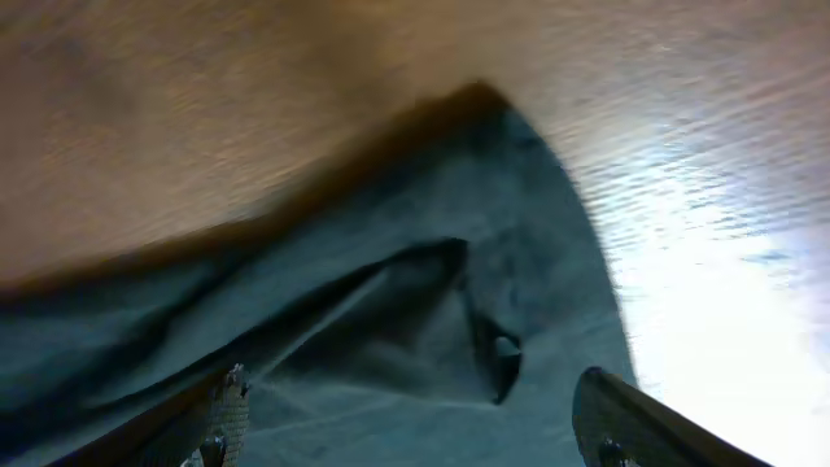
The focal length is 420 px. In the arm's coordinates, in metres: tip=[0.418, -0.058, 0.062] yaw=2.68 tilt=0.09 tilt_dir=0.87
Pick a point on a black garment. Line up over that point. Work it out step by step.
Black garment: at (431, 292)
Spot straight below the gripper: (416, 234)
Offset right in the image ≈ 0.006 m
Offset up in the image ≈ -0.024 m
Image right, in the arm's axes = (cos(yaw), sin(yaw)) = (cos(2.68), sin(2.68)) = (-0.895, 0.445)
Image up, in the arm's axes = (-sin(yaw), cos(yaw)) = (-0.445, -0.895)
Move = offset right × image right + offset up × image up = 0.006 × (-0.895, 0.445) + (-0.024) × (-0.445, -0.895) = (0.005, 0.024) m
Target = tip + move = (0.418, -0.058) + (0.005, 0.024) = (0.423, -0.034) m
Length of the move = √(0.005² + 0.024²) = 0.025 m
Lined up before the move (within 0.02 m)? 0.025 ≥ 0.02, so no
